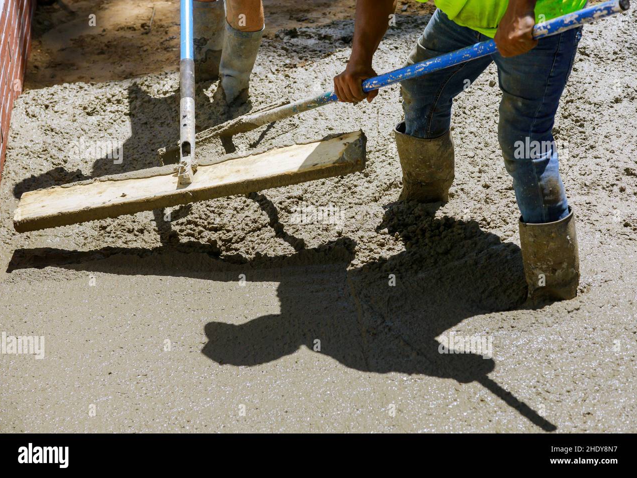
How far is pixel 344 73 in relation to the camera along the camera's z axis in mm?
2121

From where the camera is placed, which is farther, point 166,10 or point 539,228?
point 166,10

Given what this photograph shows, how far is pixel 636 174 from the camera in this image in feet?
8.26

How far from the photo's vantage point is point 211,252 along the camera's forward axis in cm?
256

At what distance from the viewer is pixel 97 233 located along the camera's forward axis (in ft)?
8.74

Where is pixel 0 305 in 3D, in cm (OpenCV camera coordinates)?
(-121, 25, 229)

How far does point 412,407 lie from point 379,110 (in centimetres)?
176

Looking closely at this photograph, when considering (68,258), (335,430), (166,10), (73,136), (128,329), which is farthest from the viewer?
(166,10)

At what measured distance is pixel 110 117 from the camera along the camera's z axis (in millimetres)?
3311

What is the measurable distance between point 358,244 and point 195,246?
0.70 metres

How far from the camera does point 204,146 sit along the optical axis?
9.78 ft

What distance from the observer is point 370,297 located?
2235 millimetres

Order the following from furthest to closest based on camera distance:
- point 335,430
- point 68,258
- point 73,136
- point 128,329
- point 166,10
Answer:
point 166,10 → point 73,136 → point 68,258 → point 128,329 → point 335,430

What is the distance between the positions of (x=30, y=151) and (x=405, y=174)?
1949mm

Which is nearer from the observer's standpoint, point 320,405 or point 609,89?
point 320,405

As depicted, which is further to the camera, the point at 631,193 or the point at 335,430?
the point at 631,193

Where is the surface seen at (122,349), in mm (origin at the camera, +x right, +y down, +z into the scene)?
(-672, 377, 2052)

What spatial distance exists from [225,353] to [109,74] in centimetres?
237

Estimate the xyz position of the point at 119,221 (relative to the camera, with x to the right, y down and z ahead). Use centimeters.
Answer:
(-90, -8, 271)

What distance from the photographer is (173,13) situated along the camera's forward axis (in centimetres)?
435

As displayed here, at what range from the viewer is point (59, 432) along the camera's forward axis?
1751 millimetres

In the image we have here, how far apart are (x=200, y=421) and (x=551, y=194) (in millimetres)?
1301

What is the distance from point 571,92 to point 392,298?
5.12 ft
